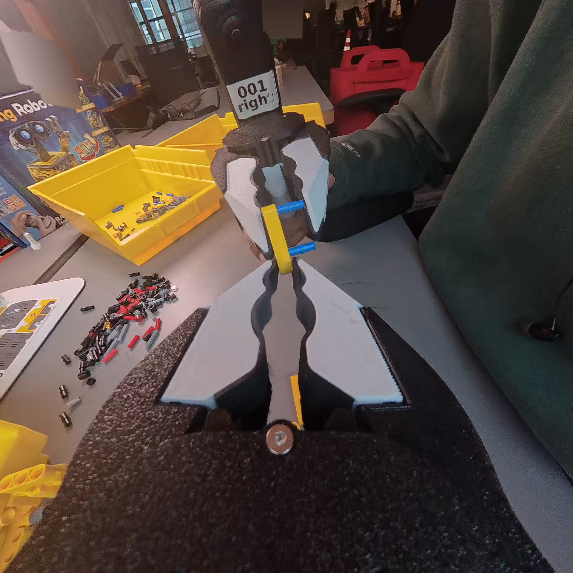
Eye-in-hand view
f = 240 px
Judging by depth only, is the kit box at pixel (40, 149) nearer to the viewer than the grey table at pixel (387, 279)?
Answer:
Nope
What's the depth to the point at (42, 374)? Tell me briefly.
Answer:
273 mm from the camera.
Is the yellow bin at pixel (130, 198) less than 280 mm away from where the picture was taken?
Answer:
Nope
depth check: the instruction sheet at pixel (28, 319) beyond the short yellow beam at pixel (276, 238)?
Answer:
Yep
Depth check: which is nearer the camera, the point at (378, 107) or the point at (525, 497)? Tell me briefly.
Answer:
The point at (525, 497) is closest.
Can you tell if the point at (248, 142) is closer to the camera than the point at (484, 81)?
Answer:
Yep
